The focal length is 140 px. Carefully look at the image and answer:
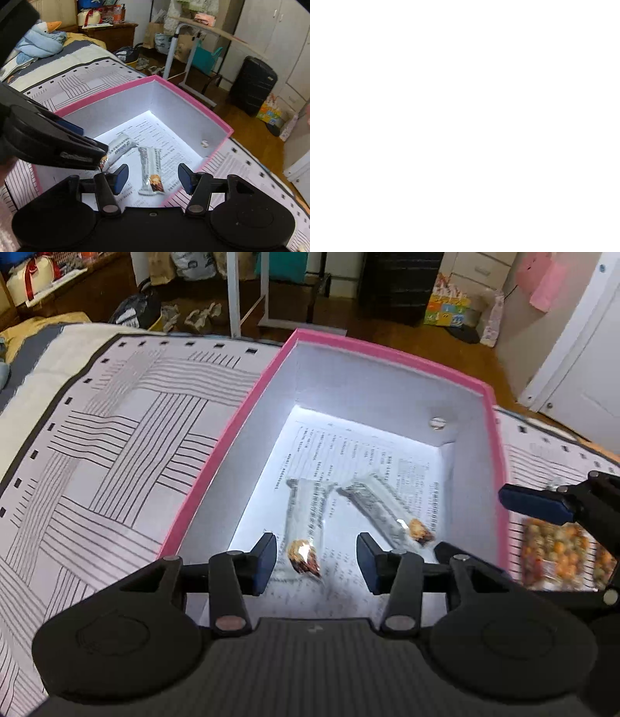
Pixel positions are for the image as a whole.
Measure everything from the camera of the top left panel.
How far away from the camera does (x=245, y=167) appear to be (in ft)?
1.026

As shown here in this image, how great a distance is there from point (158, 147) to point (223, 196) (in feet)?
0.587

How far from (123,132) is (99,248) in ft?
0.987

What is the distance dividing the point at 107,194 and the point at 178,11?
4.498 ft

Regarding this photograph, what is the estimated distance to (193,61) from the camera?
1.175m

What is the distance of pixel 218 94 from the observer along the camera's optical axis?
53.62 inches

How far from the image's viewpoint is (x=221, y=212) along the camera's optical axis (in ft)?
0.161

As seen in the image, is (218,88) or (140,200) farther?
(218,88)

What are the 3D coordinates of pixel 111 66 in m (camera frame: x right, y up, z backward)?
(-0.169, 0.279, -0.535)

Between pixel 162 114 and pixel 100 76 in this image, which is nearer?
pixel 162 114

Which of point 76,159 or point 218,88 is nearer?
point 76,159

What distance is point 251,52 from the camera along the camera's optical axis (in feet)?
3.314

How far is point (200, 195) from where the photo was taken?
6.8cm

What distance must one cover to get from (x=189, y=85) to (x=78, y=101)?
49.48 inches

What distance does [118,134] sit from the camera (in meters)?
0.322

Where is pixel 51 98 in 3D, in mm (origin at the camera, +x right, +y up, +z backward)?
(-322, 116, -367)

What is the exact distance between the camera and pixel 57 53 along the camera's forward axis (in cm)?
59.8
